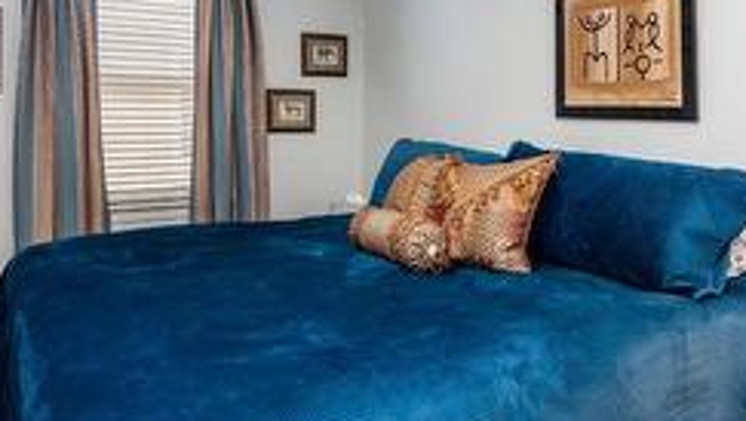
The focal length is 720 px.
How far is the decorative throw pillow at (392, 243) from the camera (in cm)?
238.3
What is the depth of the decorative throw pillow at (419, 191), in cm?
260.3
